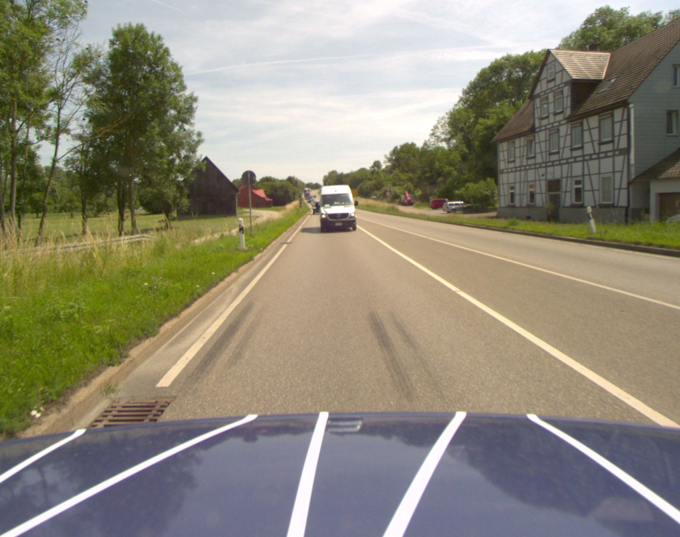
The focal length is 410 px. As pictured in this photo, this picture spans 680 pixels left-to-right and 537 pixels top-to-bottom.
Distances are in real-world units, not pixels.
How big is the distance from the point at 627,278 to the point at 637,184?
23.3 metres

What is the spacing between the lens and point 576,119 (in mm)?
30427

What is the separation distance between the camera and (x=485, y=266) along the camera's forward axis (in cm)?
1004

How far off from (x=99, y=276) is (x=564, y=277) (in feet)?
29.7

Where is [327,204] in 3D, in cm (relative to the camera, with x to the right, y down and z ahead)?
(-85, -391, 2416)

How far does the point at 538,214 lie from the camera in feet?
118

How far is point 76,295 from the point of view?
21.4 ft

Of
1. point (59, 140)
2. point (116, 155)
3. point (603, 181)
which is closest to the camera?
point (59, 140)

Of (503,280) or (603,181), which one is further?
(603,181)

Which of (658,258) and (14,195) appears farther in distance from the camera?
(14,195)

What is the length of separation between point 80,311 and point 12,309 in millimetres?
985

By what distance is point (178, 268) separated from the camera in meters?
9.52

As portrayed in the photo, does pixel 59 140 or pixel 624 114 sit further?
pixel 624 114

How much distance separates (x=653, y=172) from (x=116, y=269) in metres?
30.1

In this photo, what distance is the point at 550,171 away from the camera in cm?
3405

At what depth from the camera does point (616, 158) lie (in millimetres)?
27310

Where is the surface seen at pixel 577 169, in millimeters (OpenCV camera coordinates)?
(18126, -7671, 31012)

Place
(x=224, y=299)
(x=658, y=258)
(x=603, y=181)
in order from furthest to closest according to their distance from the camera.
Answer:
1. (x=603, y=181)
2. (x=658, y=258)
3. (x=224, y=299)

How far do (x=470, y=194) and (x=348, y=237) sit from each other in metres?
38.8

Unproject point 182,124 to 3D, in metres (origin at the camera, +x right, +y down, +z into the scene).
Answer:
(-10.17, -9.19, 24.57)

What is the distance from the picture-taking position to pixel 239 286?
873 centimetres

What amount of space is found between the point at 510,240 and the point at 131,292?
44.9 feet

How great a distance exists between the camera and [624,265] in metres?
9.64
